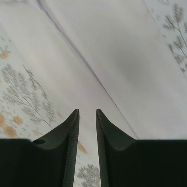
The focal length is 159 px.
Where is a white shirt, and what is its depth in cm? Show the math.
Pixel: (121, 54)
Opposite edges: (54, 96), (157, 29)
Size in pixels = √((157 - 54)² + (96 - 29)²) = 123 px
Actual size ≈ 20.7 cm
Distance from the camera = focal length × actual size / size in pixels = 159 × 20.7 / 123 = 26.8 cm
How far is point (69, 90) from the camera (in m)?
0.289
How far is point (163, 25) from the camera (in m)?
0.231
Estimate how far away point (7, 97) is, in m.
0.323
